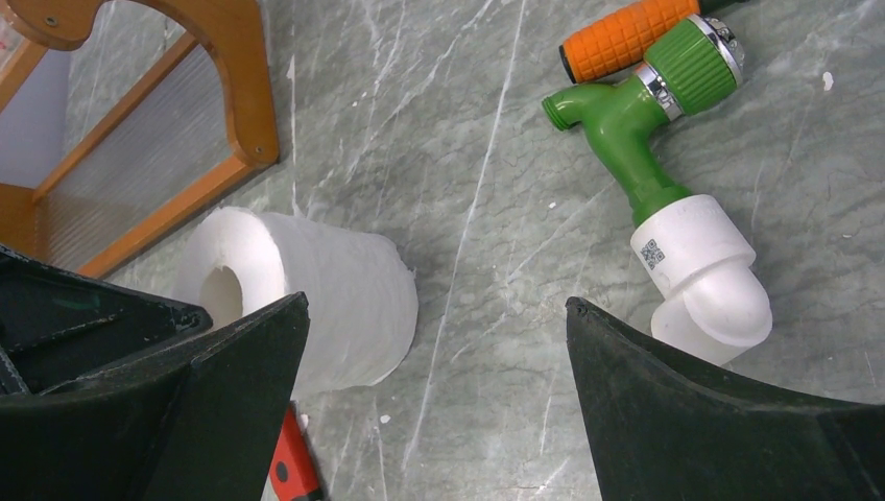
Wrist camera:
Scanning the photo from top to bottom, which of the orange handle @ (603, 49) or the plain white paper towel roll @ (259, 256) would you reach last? The plain white paper towel roll
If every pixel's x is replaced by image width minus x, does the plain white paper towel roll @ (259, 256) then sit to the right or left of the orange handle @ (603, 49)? Right
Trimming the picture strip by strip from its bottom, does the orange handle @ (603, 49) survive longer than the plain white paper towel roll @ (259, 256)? Yes
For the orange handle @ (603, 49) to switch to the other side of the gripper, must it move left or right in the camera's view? Left
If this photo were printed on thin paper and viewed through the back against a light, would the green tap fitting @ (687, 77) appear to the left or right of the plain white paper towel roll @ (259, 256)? Left
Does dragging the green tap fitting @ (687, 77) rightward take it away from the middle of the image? Yes
